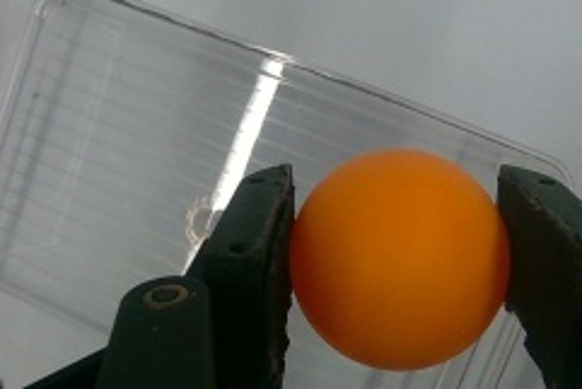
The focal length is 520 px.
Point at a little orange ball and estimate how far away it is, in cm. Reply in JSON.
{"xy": [397, 240], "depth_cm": 7.3}
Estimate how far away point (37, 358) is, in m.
0.27
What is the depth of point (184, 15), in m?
0.25
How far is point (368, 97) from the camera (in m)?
0.23
